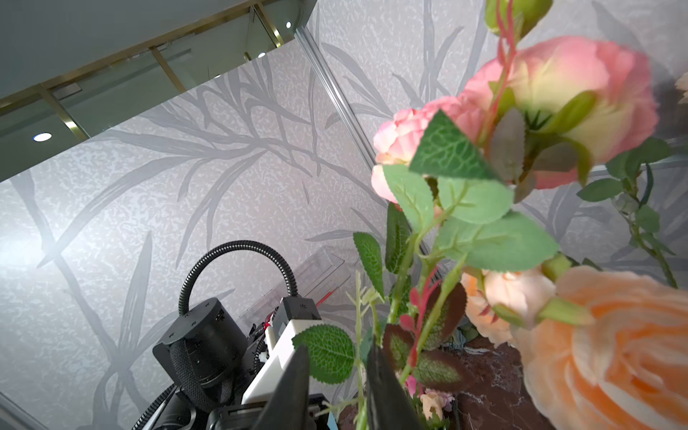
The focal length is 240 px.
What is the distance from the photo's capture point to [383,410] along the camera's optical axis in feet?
0.209

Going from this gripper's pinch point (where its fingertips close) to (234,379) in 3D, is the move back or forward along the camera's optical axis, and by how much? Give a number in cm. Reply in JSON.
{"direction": "forward", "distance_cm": 14.6}

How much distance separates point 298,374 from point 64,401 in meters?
0.811

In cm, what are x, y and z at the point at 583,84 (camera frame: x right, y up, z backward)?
(10.1, 5.0, -9.8)

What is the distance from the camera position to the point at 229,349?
9.44 inches

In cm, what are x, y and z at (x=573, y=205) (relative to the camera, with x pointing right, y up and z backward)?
(47.2, 2.0, -47.8)

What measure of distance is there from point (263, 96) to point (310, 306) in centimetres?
66.4

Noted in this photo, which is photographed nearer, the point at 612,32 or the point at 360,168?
the point at 612,32

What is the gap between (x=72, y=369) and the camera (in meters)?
0.535

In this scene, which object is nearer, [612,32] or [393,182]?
[393,182]

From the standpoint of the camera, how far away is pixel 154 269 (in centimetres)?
59.5

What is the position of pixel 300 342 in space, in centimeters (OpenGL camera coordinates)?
(-2.0, -6.7, -13.8)

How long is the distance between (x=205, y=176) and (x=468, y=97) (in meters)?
0.663

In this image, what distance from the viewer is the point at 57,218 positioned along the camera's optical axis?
52.0 centimetres

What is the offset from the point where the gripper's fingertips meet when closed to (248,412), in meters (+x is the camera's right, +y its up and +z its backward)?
(-0.068, -0.091, -0.091)

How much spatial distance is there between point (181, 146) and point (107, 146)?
145 millimetres

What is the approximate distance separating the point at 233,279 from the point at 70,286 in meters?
0.332

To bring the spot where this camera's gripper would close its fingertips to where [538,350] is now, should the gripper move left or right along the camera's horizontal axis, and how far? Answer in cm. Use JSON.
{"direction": "right", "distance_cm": 9.7}

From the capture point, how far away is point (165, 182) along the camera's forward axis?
1.970ft

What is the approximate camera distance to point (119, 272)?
567mm

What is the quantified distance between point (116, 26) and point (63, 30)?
29.3 centimetres

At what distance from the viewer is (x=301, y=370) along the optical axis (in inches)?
3.06

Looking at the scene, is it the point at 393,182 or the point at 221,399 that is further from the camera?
the point at 221,399

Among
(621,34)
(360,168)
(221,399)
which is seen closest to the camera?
(221,399)

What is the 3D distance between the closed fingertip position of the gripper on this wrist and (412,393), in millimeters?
64

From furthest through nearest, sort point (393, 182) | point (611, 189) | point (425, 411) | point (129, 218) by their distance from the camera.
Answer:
point (129, 218) > point (425, 411) > point (611, 189) > point (393, 182)

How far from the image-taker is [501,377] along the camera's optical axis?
57.2cm
